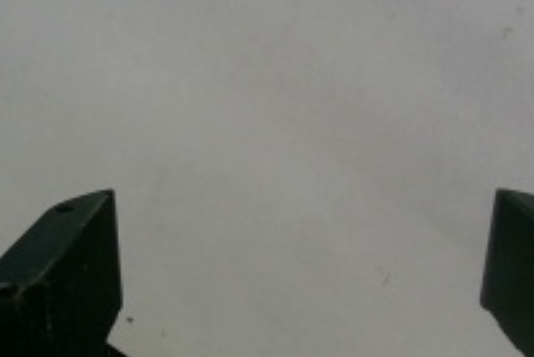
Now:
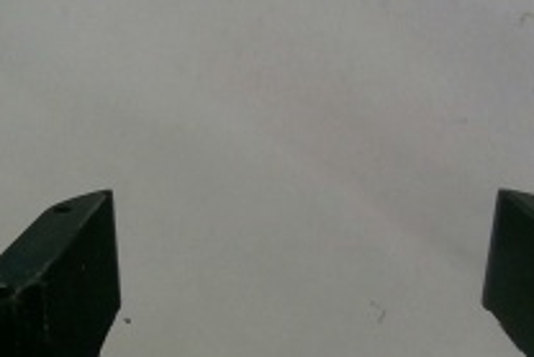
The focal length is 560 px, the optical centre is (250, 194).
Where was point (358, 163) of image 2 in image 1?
[367, 150]
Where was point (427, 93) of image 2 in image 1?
[426, 92]
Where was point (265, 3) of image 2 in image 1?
[290, 13]
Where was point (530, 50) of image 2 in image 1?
[510, 58]
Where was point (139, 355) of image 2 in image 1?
[173, 317]
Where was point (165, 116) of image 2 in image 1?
[200, 108]
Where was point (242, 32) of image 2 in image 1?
[269, 37]
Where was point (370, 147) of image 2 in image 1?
[378, 137]
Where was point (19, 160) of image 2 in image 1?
[64, 145]
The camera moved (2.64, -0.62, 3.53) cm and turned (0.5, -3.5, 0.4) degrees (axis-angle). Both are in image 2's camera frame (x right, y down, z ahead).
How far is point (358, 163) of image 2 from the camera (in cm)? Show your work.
Same point in image 1: (367, 150)
Lens distortion: small
Without the rotation = (367, 150) rotated by (-0.5, 3.5, -0.4) degrees = (403, 153)
Parallax in x = 403 - 358 = 45 px
Pixels from centre = 403 - 250 = 153 px
Depth = (focal length * move right - pixels from centre * move ahead) / parallax = (560 * 2.64 - 153 * 3.53) / 45 = (1478.4 - 540.09) / 45 = 938.31 / 45 = 20.9 cm
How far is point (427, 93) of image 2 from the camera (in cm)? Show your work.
Same point in image 1: (426, 92)
Lens distortion: small
Without the rotation = (426, 92) rotated by (-0.5, 3.5, -0.4) degrees = (463, 94)
Parallax in x = 463 - 427 = 36 px
Pixels from centre = 463 - 250 = 213 px
Depth = (focal length * move right - pixels from centre * move ahead) / parallax = (560 * 2.64 - 213 * 3.53) / 36 = (1478.4 - 751.89) / 36 = 726.51 / 36 = 20.2 cm
